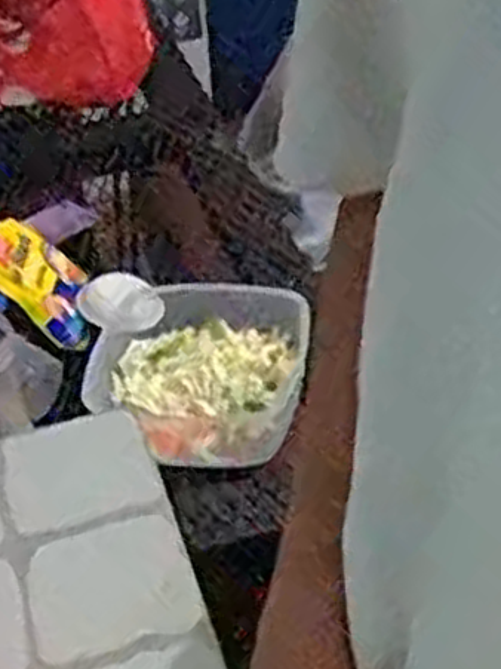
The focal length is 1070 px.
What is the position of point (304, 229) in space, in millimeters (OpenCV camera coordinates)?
(78, -149, 1548)

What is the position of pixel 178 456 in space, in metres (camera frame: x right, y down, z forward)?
(-0.054, 0.092, 0.802)

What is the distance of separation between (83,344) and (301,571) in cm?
58.8

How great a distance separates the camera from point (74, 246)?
107.4 centimetres

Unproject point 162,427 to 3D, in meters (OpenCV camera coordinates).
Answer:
(-0.066, 0.071, 0.805)

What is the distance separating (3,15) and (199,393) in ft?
1.820

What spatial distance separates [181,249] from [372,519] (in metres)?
0.896

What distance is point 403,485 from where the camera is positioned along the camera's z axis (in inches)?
12.60

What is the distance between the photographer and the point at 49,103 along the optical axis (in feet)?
4.073

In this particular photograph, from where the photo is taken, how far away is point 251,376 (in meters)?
0.861

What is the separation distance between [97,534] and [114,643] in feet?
0.217

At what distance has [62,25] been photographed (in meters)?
1.239

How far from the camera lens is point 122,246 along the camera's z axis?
113.4cm

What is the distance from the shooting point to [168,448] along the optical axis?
801mm

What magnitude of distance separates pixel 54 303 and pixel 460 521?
0.702m

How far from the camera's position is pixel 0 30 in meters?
1.177

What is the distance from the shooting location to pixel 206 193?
124.1cm
